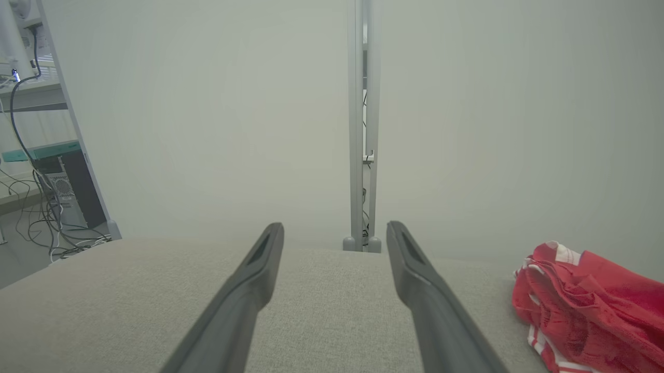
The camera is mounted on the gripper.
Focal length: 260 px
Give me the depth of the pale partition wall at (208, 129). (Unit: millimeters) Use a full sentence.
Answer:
The camera is separated from the pale partition wall at (208, 129) by 753 mm.
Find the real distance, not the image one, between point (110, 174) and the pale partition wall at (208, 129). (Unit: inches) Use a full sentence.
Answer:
The vector from point (110, 174) to the pale partition wall at (208, 129) has a length of 18.2 in.
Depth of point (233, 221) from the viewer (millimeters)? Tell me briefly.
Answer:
Point (233, 221) has a depth from the camera of 852 mm.
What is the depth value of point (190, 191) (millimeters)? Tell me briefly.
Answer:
The camera is separated from point (190, 191) by 845 mm.
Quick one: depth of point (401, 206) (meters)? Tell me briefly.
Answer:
Point (401, 206) sits 0.716 m from the camera.
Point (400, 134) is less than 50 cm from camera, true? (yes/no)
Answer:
No.
